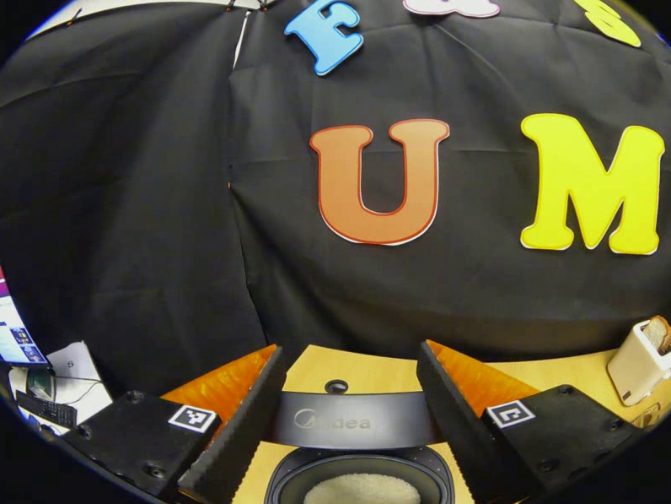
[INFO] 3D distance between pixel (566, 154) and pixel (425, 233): 32.5 centimeters.
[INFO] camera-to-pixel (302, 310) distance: 71.9 centimeters.
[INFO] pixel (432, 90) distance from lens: 40.5 centimeters.
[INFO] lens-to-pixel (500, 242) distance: 42.1 centimeters.
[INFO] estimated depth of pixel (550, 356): 44.7 centimeters.
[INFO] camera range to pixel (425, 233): 48.5 centimeters.
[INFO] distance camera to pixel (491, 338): 49.1 centimeters.
